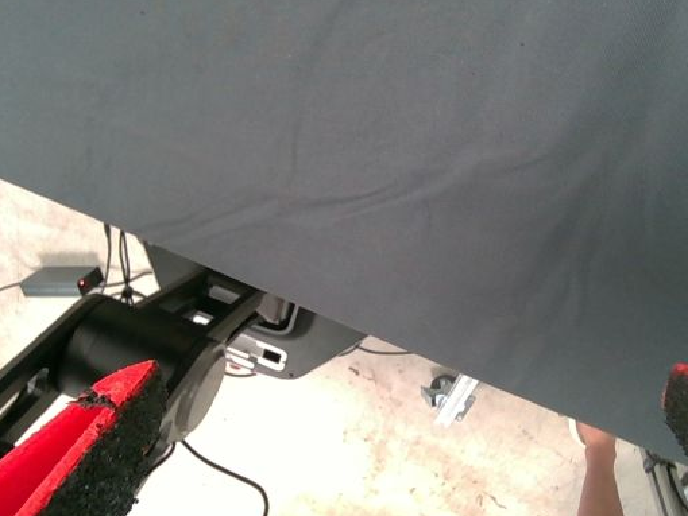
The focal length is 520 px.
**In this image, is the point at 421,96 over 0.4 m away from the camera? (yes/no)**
no

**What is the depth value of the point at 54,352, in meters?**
0.581 m

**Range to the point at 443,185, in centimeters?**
27.1 cm

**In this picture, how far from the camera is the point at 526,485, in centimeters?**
167.9 cm

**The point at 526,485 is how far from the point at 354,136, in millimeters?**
1731 mm

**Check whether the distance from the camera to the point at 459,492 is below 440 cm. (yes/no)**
yes

